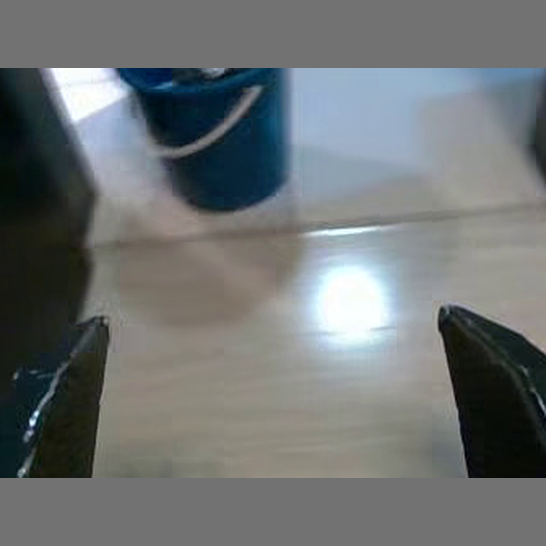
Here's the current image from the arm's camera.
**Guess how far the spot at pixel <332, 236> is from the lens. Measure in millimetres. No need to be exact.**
1072 millimeters.

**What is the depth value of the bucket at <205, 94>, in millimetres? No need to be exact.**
899 millimeters.

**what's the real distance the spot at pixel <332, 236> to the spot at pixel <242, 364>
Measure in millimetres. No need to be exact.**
266 millimeters.

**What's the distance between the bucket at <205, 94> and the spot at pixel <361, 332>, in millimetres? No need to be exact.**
396 millimeters.

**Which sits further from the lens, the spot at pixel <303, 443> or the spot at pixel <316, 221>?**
The spot at pixel <316, 221>.

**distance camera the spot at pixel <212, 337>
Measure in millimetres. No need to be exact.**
975 millimeters.

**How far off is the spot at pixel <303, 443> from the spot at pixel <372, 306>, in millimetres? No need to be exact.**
227 millimeters.

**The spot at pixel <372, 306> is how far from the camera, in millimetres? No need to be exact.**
980 millimeters.

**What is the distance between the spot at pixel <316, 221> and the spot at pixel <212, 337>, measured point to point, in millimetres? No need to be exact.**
268 millimeters.

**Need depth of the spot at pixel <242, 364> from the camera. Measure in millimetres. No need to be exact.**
942 millimeters.

